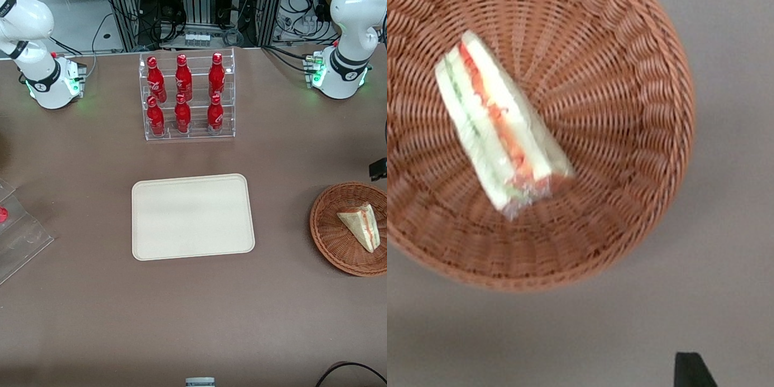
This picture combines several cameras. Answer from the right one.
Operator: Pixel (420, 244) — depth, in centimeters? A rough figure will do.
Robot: Somewhere near 43 cm.
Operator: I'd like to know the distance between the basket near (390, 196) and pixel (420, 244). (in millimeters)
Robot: Roughly 49 mm.
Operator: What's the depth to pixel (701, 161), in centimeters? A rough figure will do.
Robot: 46 cm, roughly.
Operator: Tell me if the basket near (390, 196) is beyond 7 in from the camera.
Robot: yes
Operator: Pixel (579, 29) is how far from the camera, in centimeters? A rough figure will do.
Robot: Somewhere near 41 cm.
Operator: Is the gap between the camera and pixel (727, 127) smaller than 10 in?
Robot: no
